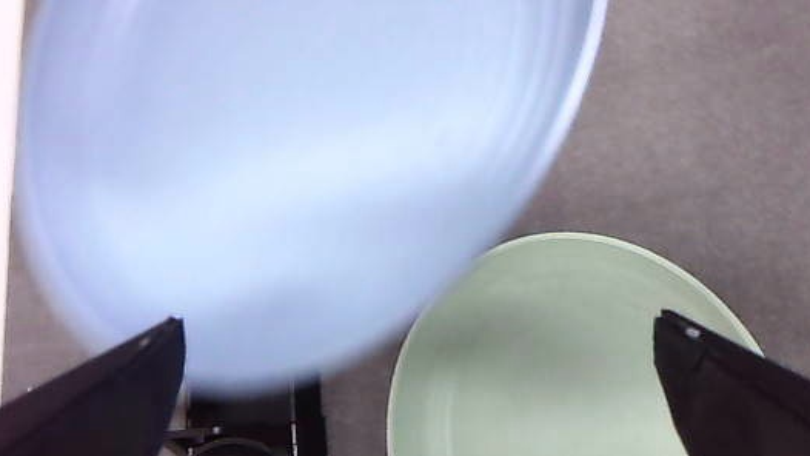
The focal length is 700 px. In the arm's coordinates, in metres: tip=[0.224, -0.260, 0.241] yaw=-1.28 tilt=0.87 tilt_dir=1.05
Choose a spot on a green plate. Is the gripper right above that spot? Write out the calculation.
Green plate: pixel (538, 453)
Spot straight below the gripper: (752, 350)
Offset right in the image ≈ -0.104 m
Offset up in the image ≈ -0.049 m
Image right, in the arm's axes = (cos(yaw), sin(yaw)) = (cos(-1.28), sin(-1.28)) = (0.287, -0.958)
Image up, in the arm's axes = (-sin(yaw), cos(yaw)) = (0.958, 0.287)
Move = offset right · image right + offset up · image up = -0.104 · (0.287, -0.958) + (-0.049) · (0.958, 0.287) = (-0.077, 0.086) m
Target = tip + move = (0.224, -0.260) + (-0.077, 0.086) = (0.147, -0.174) m
Length of the move = √((-0.077)² + 0.086²) = 0.115 m
Lined up (within 0.02 m)? 0.115 ≥ 0.02, so no
